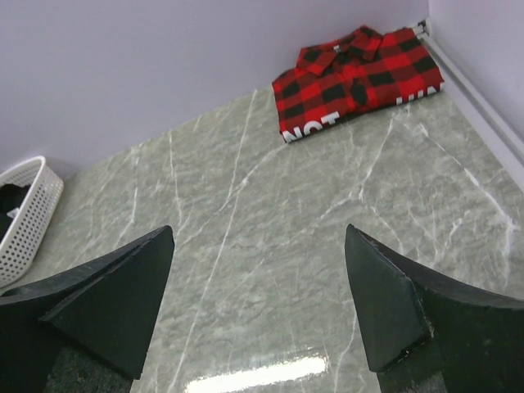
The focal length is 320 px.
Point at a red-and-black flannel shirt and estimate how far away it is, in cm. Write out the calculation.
Pixel: (348, 77)
Edges: (275, 101), (426, 50)
Size in the image = √((426 − 275)² + (101 − 50)²) = 159 px
True size ≈ 28.3 cm
Depth = focal length × true size / size in the image = 320 × 28.3 / 159 = 57.0 cm
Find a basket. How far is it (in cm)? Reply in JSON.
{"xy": [20, 241], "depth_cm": 70.2}
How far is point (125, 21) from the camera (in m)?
0.622
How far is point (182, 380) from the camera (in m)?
0.428
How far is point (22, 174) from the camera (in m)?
0.877
